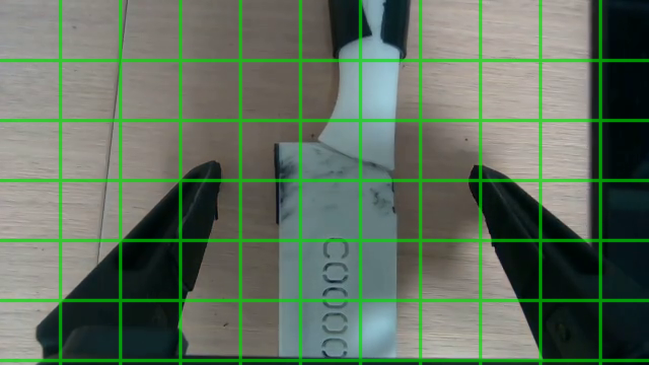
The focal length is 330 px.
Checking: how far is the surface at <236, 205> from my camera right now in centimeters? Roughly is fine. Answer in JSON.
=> {"estimate_cm": 15}
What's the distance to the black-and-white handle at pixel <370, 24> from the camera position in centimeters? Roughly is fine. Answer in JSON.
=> {"estimate_cm": 13}
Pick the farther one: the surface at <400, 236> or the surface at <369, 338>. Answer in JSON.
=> {"estimate": "surface at <400, 236>"}
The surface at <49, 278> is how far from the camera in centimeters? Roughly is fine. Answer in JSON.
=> {"estimate_cm": 14}
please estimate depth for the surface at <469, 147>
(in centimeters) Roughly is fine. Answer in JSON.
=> {"estimate_cm": 16}
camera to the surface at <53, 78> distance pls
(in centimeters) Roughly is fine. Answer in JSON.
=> {"estimate_cm": 15}
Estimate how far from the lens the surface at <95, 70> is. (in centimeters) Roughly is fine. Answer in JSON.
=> {"estimate_cm": 15}
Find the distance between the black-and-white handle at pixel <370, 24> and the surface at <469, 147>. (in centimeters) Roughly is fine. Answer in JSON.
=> {"estimate_cm": 7}
